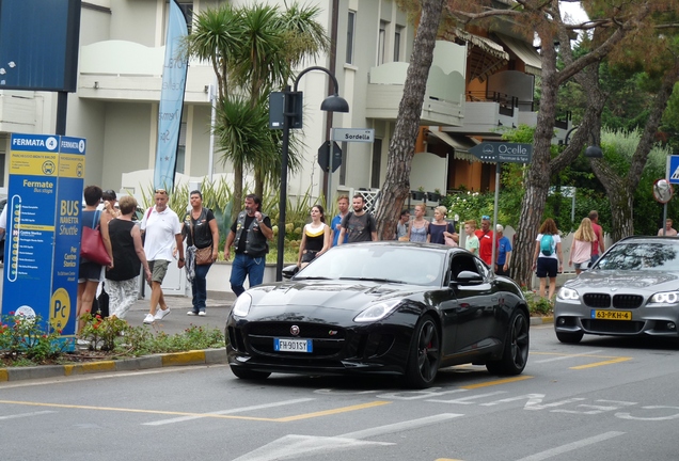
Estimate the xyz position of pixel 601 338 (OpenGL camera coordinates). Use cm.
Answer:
(403, -167, -1964)

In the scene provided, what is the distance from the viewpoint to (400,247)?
1323cm

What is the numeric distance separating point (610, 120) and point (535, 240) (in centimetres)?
4649

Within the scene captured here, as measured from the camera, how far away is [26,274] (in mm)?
12547

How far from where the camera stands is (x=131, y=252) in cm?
1583

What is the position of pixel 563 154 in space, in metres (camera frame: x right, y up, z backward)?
(5.02, 1.71, -28.64)

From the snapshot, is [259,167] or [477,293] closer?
[477,293]

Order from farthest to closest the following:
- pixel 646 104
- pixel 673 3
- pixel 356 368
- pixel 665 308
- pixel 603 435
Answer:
pixel 646 104 > pixel 673 3 > pixel 665 308 > pixel 356 368 > pixel 603 435

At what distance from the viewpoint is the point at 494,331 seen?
1341cm

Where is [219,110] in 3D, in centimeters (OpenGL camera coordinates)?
(-248, 248, -2641)

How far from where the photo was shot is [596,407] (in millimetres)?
11078

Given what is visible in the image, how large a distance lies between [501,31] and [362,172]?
34.7 feet

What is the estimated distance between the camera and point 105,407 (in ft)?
33.1

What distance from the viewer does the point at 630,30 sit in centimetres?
2609

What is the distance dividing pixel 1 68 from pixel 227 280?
10764mm

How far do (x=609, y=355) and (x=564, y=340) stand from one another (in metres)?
2.03

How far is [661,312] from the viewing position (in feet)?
56.7

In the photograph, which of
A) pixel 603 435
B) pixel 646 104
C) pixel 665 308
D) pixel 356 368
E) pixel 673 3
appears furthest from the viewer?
pixel 646 104

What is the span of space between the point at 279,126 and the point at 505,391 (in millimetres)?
7569

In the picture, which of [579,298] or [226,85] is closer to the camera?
[579,298]

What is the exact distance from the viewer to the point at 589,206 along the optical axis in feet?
136

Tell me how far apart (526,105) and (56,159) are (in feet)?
123

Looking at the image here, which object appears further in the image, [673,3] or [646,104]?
[646,104]
